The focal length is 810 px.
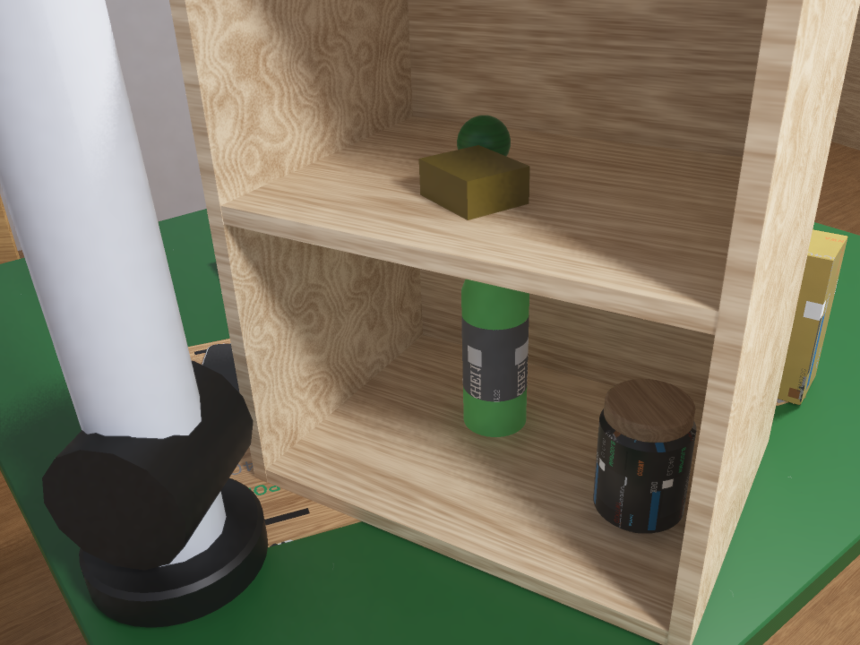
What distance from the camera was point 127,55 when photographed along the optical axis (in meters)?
3.35

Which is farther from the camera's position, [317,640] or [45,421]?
[45,421]

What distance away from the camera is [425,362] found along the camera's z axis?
0.88 metres

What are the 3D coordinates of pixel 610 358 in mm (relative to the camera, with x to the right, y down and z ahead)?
(180, 36, 811)

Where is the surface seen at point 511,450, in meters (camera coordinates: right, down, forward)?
(0.075, 0.116, 0.738)

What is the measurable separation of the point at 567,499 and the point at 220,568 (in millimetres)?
283

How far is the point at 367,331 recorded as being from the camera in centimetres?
82.3

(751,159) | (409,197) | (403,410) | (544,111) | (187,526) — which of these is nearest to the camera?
(751,159)

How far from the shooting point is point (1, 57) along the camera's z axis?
426 mm

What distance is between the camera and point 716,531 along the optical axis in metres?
0.54

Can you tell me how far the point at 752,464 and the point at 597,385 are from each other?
0.19 metres

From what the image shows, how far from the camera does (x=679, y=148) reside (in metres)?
0.68

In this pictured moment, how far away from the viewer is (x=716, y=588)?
61.3 centimetres

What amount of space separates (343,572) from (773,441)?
1.376 feet

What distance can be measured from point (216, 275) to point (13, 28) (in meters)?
0.72

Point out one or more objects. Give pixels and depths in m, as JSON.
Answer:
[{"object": "bottle", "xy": [494, 358], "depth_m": 0.714}, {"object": "ball", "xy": [485, 134], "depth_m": 0.625}]

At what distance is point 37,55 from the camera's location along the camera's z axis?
428 mm

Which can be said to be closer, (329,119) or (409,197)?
(409,197)
